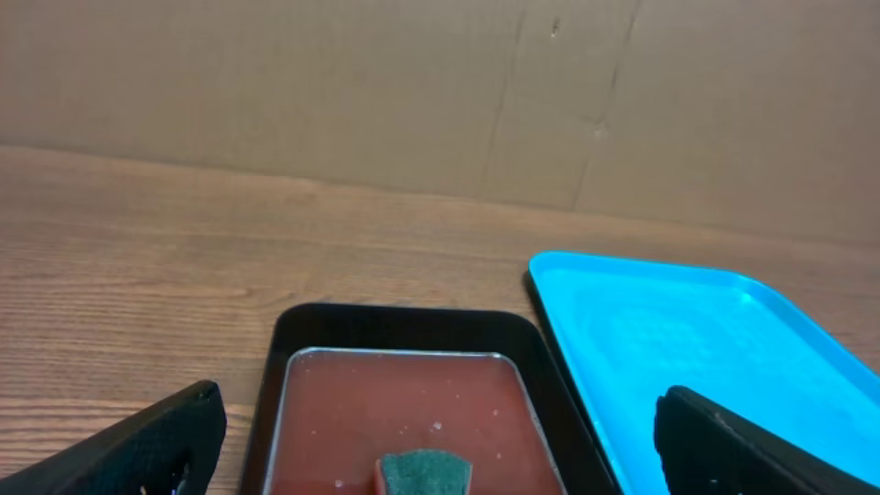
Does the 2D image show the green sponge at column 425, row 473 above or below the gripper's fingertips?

below

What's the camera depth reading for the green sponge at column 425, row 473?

22.8 centimetres

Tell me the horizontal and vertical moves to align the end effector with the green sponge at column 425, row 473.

left by 0.8 centimetres, down by 13.2 centimetres

